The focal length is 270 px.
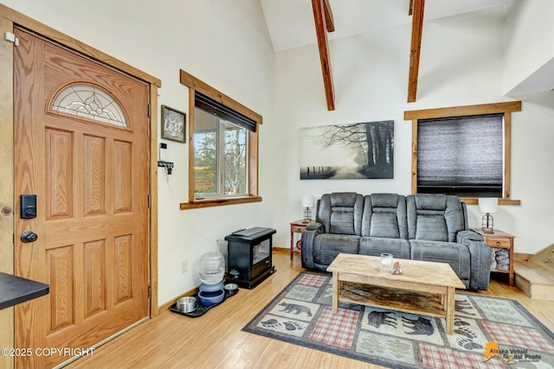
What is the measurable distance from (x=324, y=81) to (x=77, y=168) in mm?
3654

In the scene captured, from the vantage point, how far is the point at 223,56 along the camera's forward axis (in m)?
3.51

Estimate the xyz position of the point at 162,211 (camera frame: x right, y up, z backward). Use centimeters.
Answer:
(-110, -26, -256)

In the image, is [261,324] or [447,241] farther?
[447,241]

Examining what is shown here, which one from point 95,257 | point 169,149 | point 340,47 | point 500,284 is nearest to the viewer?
point 95,257

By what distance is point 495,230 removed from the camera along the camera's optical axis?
3.71 meters

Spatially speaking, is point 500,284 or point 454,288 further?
point 500,284

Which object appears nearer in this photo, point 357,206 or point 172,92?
point 172,92

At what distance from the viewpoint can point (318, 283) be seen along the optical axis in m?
3.30

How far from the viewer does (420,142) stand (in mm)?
4266

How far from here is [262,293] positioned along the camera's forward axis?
303 cm

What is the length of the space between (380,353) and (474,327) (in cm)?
100

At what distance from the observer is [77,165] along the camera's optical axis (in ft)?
6.13

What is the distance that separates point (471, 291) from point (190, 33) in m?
4.33

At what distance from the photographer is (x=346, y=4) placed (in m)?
4.32

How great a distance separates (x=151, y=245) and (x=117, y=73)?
1.49m

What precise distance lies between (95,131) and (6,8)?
0.79m

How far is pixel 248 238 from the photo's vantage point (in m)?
3.22

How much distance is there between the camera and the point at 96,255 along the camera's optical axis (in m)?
2.01

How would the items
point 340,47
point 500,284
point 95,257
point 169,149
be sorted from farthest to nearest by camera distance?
1. point 340,47
2. point 500,284
3. point 169,149
4. point 95,257

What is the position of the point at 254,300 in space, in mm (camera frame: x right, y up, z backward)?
(-235, -1236, -2840)

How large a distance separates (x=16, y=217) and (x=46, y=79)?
2.87 feet

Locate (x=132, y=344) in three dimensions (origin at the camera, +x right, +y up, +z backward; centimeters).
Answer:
(-109, -122, -202)
